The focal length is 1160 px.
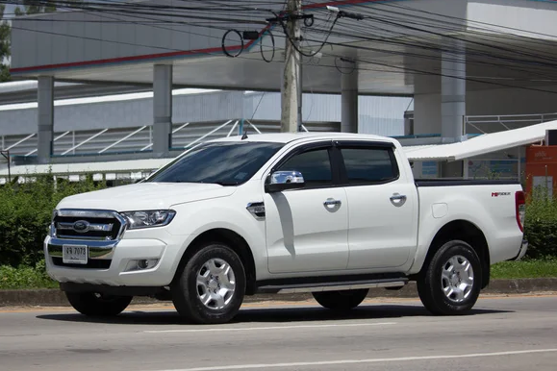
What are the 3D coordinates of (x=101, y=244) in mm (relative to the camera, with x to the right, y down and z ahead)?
(-1682, 562, 11001)

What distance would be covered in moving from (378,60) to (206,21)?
298 inches

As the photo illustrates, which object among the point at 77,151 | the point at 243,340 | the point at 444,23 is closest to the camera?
the point at 243,340

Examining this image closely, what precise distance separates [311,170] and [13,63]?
47379 millimetres

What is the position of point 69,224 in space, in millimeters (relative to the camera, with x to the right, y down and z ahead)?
(-2052, 383, 11385)

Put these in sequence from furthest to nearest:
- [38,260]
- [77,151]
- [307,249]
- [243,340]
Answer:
[77,151], [38,260], [307,249], [243,340]

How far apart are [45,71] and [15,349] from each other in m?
48.2

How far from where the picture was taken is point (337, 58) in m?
50.1

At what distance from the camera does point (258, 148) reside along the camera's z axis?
12259 millimetres

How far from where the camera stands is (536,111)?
183 ft

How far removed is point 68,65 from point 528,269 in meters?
38.6

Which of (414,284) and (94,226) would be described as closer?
(94,226)

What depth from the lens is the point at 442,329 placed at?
37.8ft

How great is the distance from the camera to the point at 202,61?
2012 inches

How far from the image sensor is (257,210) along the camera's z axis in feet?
38.0

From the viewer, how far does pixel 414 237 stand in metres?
12.7

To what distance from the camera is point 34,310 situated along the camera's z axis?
1345 cm

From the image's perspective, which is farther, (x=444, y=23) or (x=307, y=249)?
(x=444, y=23)

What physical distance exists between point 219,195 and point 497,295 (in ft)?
25.2

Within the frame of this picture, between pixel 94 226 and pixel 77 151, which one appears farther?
pixel 77 151

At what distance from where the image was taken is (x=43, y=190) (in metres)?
18.1

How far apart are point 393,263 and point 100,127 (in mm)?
61847

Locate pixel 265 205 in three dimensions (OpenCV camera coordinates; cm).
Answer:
(-13, 20, 1162)
